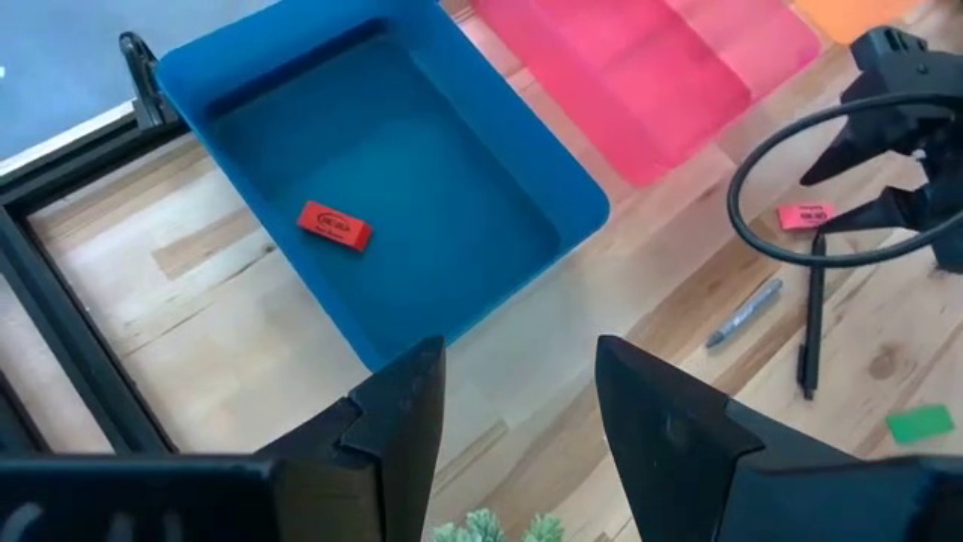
How far is the blue bin at [376, 166] displaced sideways from the gripper fingers?
[1] right: 9 cm
[2] left: 9 cm
[2] left: 9 cm
What is the projected distance from the fingertips to the red eraser at [334, 226] along the approach direction?
[1] 11 cm
[2] 24 cm
[2] 24 cm
distance left right from fingers to the red eraser at [334, 226]?
[1] left: 12 cm
[2] right: 12 cm
[1] left: 12 cm
If I'm looking through this camera, how far away is the blue bin at [376, 166]?
[1] 37 cm
[2] 22 cm
[3] 13 cm
[4] 7 cm
[1] 37 cm
